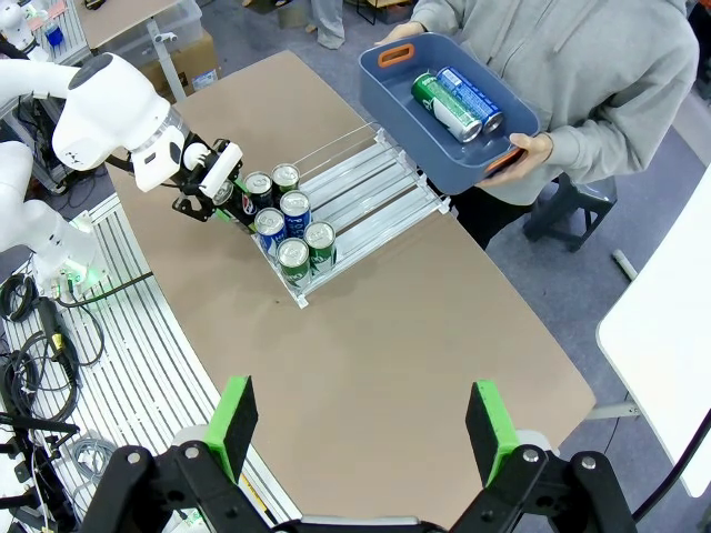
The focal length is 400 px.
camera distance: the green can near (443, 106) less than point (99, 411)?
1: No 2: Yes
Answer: 2: Yes
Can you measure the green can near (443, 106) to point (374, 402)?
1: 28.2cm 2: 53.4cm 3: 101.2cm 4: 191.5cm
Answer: 2: 53.4cm
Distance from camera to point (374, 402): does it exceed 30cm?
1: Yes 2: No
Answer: 1: Yes
